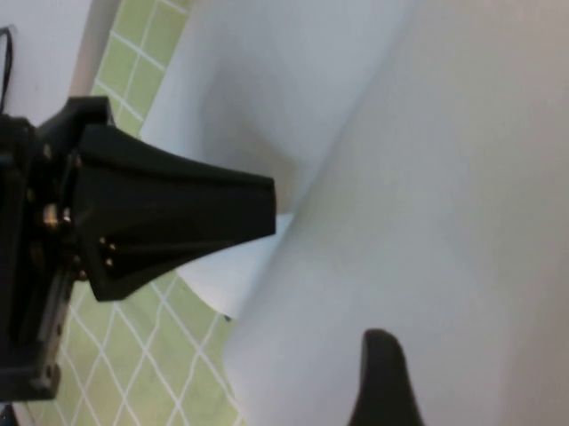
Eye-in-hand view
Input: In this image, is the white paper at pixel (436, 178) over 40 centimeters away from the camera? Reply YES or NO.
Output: NO
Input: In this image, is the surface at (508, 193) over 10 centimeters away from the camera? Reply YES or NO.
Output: YES
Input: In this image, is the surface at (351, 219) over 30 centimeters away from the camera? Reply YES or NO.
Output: NO
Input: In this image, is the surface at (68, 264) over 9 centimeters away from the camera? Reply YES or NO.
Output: YES
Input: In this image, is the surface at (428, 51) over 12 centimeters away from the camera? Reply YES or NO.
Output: YES
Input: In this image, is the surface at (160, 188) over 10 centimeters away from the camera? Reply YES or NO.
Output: YES
